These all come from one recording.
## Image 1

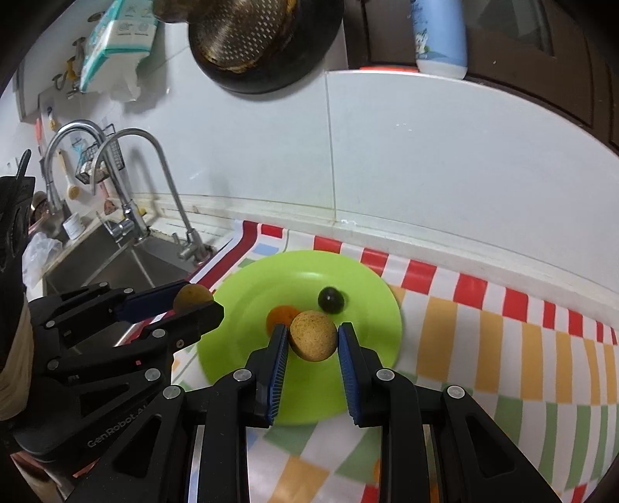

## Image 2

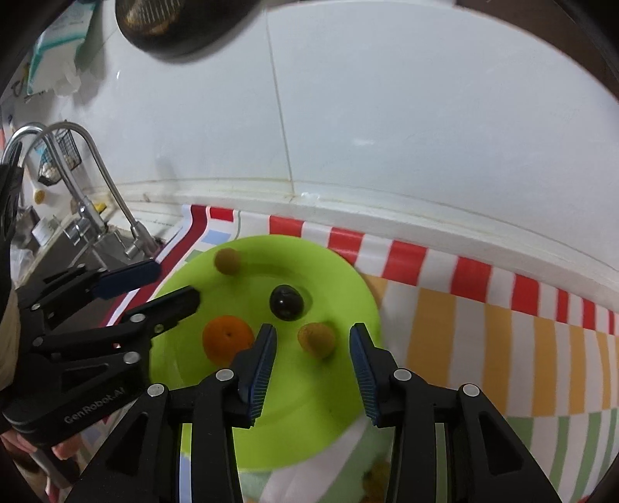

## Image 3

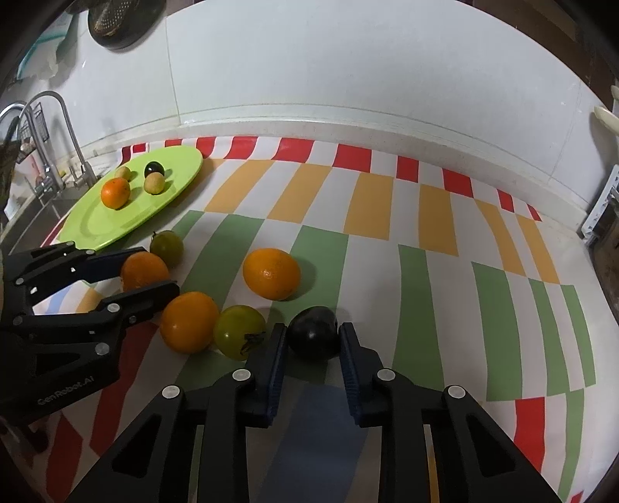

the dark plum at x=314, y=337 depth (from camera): 11 centimeters
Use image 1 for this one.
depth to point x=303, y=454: 15 centimeters
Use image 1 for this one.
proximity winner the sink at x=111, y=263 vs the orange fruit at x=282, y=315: the orange fruit
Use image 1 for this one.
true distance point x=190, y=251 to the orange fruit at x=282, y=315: 23 centimeters
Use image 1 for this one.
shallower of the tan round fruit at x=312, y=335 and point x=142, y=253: the tan round fruit at x=312, y=335
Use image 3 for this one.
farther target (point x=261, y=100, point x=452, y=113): point x=261, y=100
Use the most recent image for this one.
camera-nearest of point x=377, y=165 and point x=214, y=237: point x=214, y=237
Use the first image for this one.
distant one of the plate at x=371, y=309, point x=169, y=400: the plate at x=371, y=309
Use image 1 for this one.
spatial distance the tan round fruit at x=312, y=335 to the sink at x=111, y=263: 61 centimeters
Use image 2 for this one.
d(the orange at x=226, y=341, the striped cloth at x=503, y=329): 24 centimeters
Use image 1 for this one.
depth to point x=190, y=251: 36 centimeters
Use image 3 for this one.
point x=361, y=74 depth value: 21 centimeters
